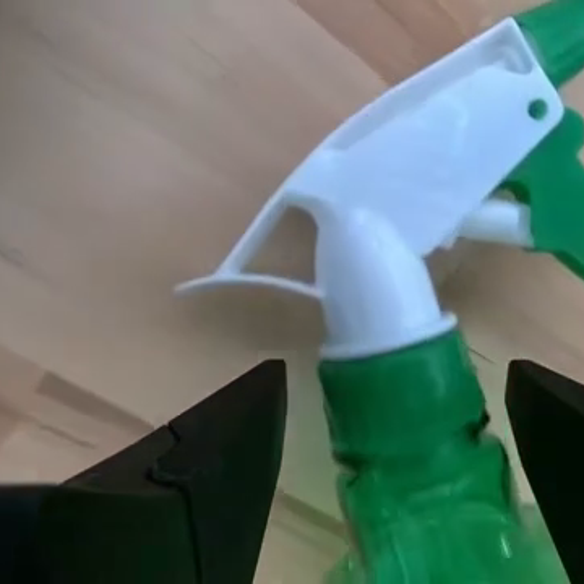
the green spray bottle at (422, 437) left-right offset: 0.002 m right.
